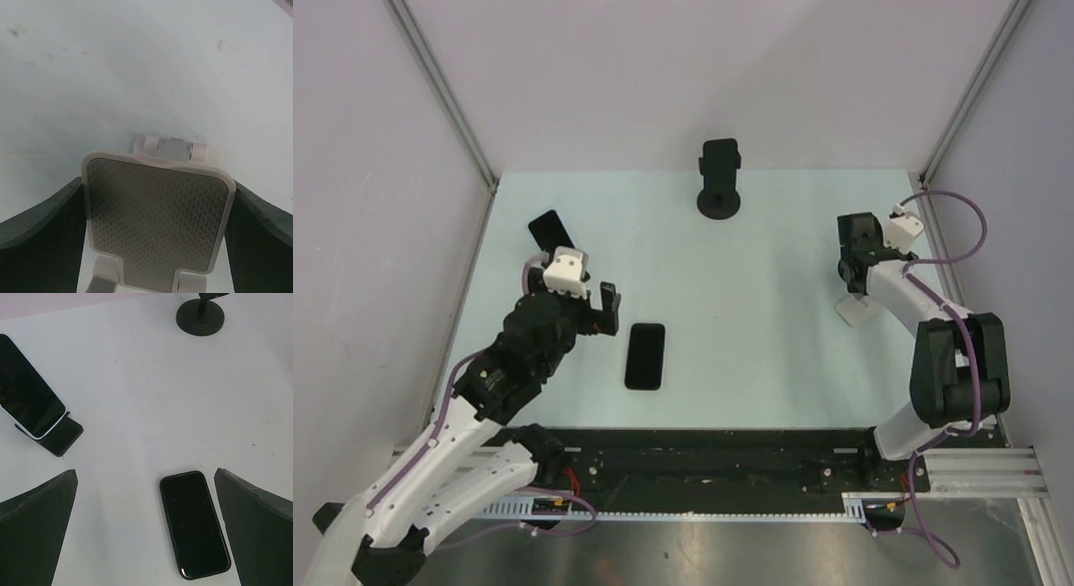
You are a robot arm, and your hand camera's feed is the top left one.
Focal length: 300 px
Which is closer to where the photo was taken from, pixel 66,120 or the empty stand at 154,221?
The empty stand at 154,221 is closest.
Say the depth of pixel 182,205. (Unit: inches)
Approximately 5.0 in.
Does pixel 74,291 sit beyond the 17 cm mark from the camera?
no
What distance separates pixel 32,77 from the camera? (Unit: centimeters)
Depth: 25.5 cm.
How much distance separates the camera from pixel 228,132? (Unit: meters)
Pixel 228,132 sits about 0.250 m away.
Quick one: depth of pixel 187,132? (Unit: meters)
The depth is 0.250 m.
